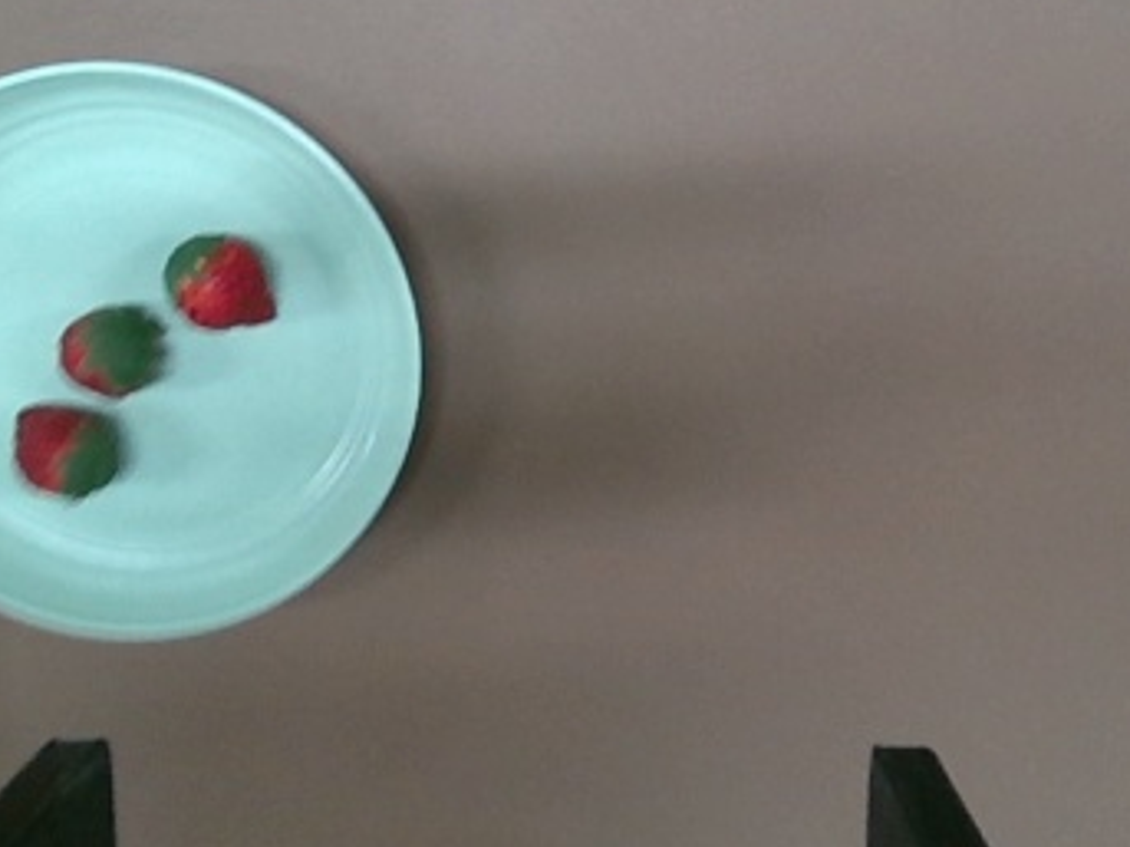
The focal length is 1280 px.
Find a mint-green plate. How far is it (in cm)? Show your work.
Location: (28, 205)
Edges: (115, 64), (115, 637)
Span in pixels = 637 − 64 = 573 px
Actual span ≈ 19.9 cm
Distance from the camera = focal length × actual span ÷ span in pixels = 1280 × 19.9 ÷ 573 = 44.5 cm
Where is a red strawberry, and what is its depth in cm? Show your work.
Location: (212, 275)
Edges: (166, 281), (268, 281)
Span in pixels = 268 − 166 = 102 px
Actual span ≈ 3.3 cm
Distance from the camera = focal length × actual span ÷ span in pixels = 1280 × 3.3 ÷ 102 = 41.4 cm
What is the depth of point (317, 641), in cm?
47.7
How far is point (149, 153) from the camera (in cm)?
42.5
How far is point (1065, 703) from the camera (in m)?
0.504
